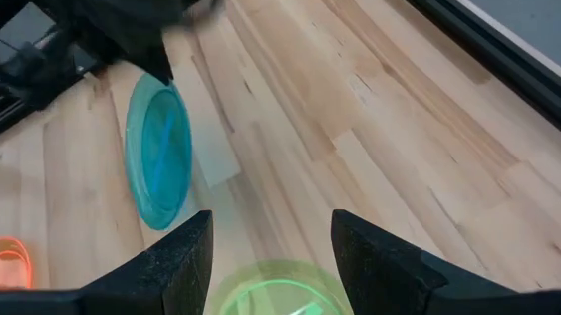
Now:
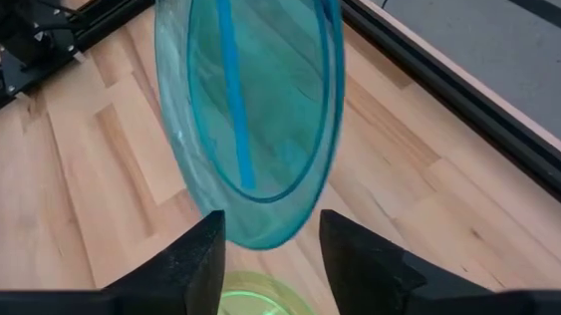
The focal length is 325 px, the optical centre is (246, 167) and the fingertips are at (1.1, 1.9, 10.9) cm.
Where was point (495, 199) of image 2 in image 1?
out of view
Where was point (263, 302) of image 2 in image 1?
[307, 292]
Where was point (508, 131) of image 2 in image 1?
out of view
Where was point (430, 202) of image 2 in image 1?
[504, 210]
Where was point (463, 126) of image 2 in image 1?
[551, 127]
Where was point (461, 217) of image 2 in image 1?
[541, 230]
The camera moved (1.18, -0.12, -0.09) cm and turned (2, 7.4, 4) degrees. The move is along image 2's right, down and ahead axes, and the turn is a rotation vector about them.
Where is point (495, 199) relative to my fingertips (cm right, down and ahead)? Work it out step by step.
Match in image 1: out of view, so can't triangulate
Estimated depth ~ 26.2 cm
Right of the camera ~ 20.4 cm
Down from the camera ~ 2.7 cm
From the fingertips = (right, down, depth) - fingertips = (20.4, 2.7, 26.2) - (1.1, 1.9, 10.9) = (19.3, 0.8, 15.3) cm
Between the fingers? no
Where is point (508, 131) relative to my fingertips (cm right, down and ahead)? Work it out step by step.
Match in image 1: out of view, so can't triangulate
Estimated depth ~ 26.7 cm
Right of the camera ~ 21.9 cm
Down from the camera ~ -3.0 cm
From the fingertips = (right, down, depth) - fingertips = (21.9, -3.0, 26.7) - (1.1, 1.9, 10.9) = (20.8, -4.9, 15.8) cm
Between the fingers? no
